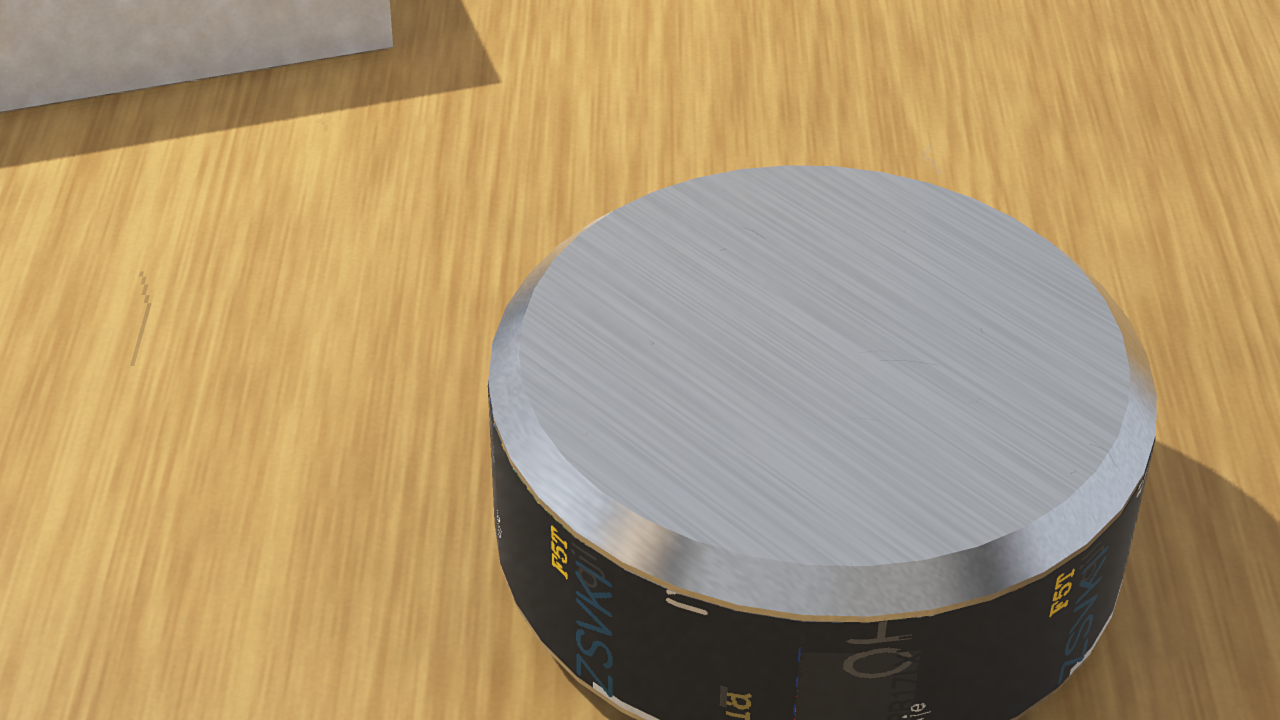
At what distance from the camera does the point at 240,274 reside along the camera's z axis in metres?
0.337

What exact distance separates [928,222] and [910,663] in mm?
69

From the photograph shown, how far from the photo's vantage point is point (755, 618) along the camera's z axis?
0.245m

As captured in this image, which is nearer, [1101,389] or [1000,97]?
[1101,389]

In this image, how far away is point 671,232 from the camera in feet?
0.948

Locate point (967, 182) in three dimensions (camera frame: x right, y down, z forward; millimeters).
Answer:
(54, -30, 357)

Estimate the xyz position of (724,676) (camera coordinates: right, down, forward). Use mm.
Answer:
(10, 37, 253)

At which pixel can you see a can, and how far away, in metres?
(816, 452), 0.257 metres

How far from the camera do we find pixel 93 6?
361 millimetres

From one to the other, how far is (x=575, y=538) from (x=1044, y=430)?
0.059 meters

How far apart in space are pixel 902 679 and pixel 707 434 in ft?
0.122

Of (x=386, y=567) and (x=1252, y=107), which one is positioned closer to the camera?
(x=386, y=567)

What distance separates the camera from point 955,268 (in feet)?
0.931

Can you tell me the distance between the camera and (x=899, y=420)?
26.1 cm

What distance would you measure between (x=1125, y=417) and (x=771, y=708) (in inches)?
2.21

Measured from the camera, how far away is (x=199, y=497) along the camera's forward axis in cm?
30.0

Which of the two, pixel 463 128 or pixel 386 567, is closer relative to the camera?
pixel 386 567

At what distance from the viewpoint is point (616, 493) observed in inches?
9.90
